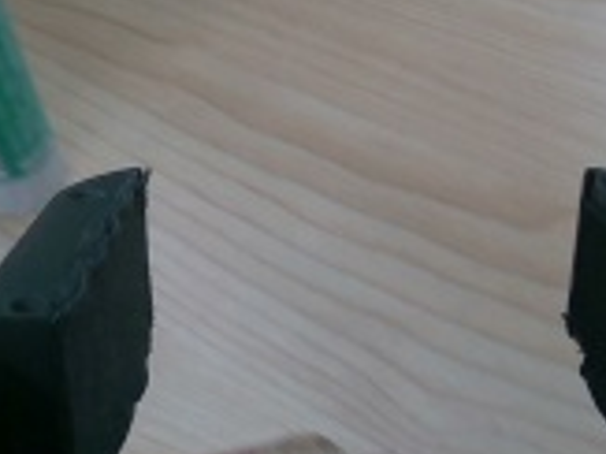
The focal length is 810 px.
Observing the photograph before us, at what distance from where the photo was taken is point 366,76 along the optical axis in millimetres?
248

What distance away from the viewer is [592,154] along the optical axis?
22.8cm

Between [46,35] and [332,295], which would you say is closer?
[332,295]

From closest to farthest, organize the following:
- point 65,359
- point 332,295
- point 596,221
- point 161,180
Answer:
point 65,359 < point 596,221 < point 332,295 < point 161,180

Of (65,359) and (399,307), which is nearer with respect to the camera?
(65,359)

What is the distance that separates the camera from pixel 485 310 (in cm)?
20.1

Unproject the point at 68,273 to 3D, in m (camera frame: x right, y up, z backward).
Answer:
(-0.022, -0.004, -0.076)

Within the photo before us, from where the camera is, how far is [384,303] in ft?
0.665

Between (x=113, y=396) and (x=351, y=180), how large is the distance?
0.491ft

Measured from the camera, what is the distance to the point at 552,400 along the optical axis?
0.615ft

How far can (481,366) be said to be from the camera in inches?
7.58

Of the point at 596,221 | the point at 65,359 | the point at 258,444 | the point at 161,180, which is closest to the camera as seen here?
the point at 65,359

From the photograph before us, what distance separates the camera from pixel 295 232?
0.215m

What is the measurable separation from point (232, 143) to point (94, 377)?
16.2 centimetres

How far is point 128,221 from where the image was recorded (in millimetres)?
89

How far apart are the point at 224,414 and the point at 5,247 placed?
0.077 metres

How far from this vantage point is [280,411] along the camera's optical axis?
187mm

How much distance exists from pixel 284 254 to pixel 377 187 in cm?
3.3

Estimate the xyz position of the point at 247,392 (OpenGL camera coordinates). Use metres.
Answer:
(-0.013, -0.038, -0.190)

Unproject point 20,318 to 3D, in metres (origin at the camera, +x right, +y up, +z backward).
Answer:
(-0.024, -0.008, -0.069)

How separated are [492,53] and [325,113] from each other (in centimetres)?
5.8

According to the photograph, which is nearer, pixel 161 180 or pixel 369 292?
pixel 369 292

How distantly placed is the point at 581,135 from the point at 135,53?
0.457 ft
